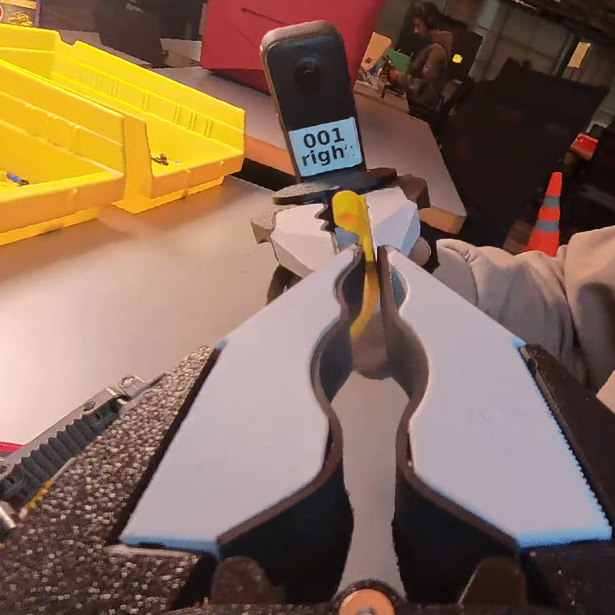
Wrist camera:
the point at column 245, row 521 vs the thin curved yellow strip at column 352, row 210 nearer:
the point at column 245, row 521
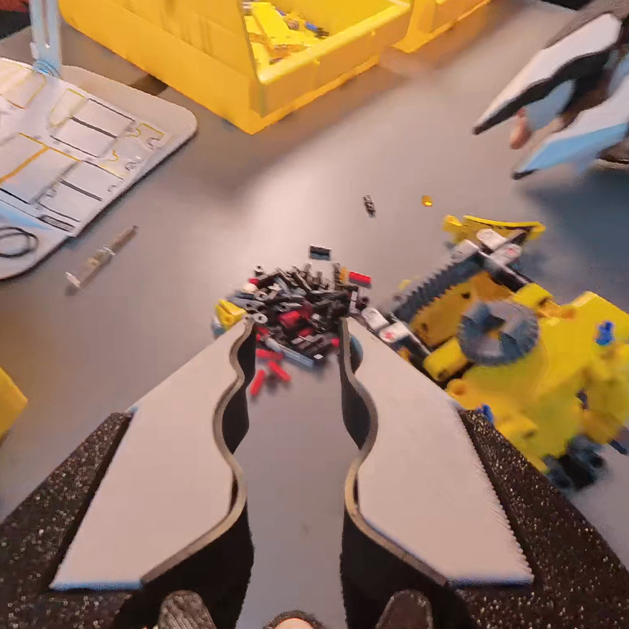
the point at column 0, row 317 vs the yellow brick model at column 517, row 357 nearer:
the yellow brick model at column 517, row 357
